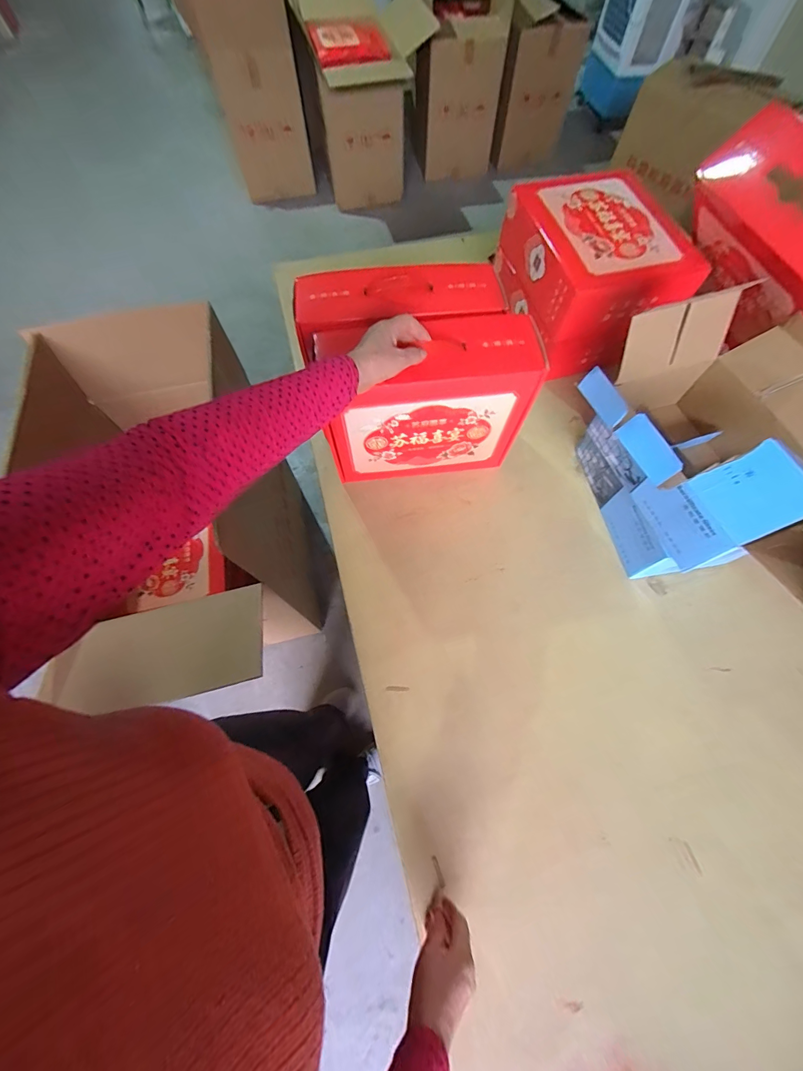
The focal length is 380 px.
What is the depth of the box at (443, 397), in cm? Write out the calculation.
Edges: (314, 359), (537, 335)
True span ≈ 39.6 cm
Span in the image = √((537 − 314)² + (359 − 335)²) = 224 px
Distance = focal length × true span / span in the image = 380 × 39.6 / 224 = 67.2 cm
